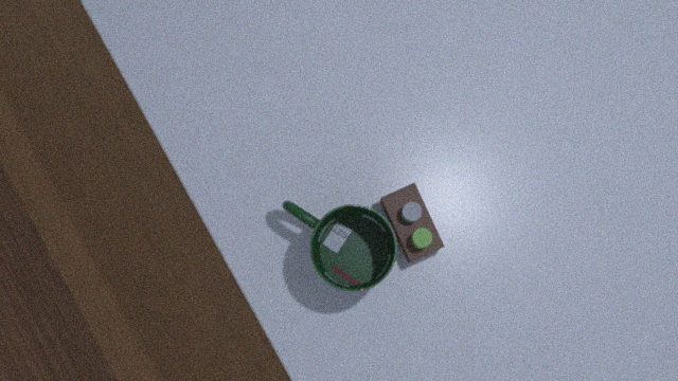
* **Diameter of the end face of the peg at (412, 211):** 2 cm
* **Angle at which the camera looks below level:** 85 degrees
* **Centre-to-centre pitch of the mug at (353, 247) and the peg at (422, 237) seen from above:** 7 cm
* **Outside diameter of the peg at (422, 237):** 2 cm
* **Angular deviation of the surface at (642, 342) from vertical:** 90 degrees
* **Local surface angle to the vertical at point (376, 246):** 90 degrees
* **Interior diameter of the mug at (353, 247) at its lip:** 8 cm
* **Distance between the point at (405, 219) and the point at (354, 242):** 8 cm
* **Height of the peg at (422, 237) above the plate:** 3 cm
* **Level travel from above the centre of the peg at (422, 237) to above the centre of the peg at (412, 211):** 3 cm
